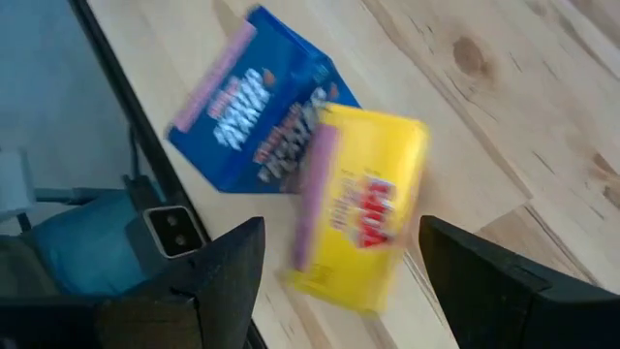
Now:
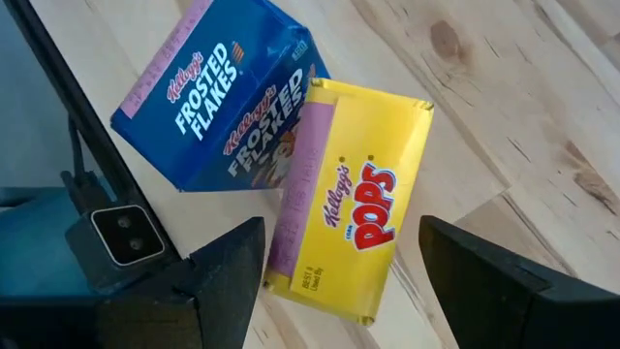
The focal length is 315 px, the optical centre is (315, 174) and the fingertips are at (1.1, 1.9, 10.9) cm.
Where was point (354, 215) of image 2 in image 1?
[358, 220]
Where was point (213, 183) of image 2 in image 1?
[248, 187]
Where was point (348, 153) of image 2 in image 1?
[352, 168]
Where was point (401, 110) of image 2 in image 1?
[398, 131]
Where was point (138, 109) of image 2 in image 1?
[186, 123]
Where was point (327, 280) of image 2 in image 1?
[334, 276]
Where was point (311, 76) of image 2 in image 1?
[332, 95]
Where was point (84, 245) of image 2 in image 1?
[139, 239]
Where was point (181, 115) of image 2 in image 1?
[221, 129]
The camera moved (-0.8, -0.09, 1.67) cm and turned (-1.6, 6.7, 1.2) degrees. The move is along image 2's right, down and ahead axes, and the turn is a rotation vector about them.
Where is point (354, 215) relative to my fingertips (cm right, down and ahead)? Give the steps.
Same point in image 1: (358, 220)
Lens distortion: small
Corrected for the turn = (358, 220) rotated by (1.6, -6.7, -1.2) degrees = (322, 210)
Disparity in x = 322 − 354 = -32 px
Pixels from centre = 322 − 315 = 7 px
Depth = (focal length × move right − pixels from centre × move ahead) / disparity = (315 × (-0.8) − 7 × 1.67) / (-32) = (-252 − 11.69) / (-32) = -263.69 / (-32) = 8.2 cm
Right of the camera = (x − centre x) × depth / focal length = (354 − 315) × 8.2 / 315 = 1.0 cm
Down from the camera = (y − centre y) × depth / focal length = (215 − 174) × 8.2 / 315 = 1.1 cm
From the fingertips = (right, down, depth) − fingertips = (1.0, 1.1, 8.2) − (1.1, 1.9, 10.9) = (-0.1, -0.8, -2.7) cm
If I closed now, would that point be between the fingertips? maybe
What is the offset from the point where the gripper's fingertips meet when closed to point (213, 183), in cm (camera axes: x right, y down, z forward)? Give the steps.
Same point in image 1: (248, 187)
Lens distortion: small
Corrected for the turn = (248, 187) rotated by (1.6, -6.7, -1.2) degrees = (209, 180)
Disparity in x = 209 − 213 = -4 px, too small to triangulate
Depth by eye ≈ 12.8 cm
Right of the camera = (x − centre x) × depth / focal length = (213 − 315) × 12.8 / 315 = -4.1 cm
Down from the camera = (y − centre y) × depth / focal length = (183 − 174) × 12.8 / 315 = 0.4 cm
From the fingertips = (right, down, depth) − fingertips = (-4.1, 0.4, 12.8) − (1.1, 1.9, 10.9) = (-5.2, -1.5, 1.9) cm
If I closed now, would that point be between the fingertips? no
